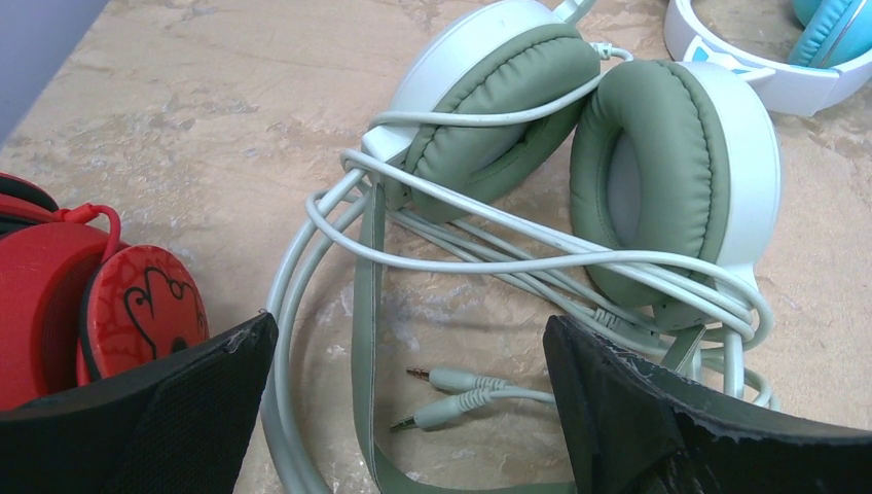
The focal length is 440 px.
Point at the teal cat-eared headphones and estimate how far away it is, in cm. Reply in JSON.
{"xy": [677, 160], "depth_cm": 14.3}
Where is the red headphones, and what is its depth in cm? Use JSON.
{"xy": [101, 303], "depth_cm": 12.2}
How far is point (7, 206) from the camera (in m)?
0.140
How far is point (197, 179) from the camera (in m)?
0.236
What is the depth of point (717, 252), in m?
0.148
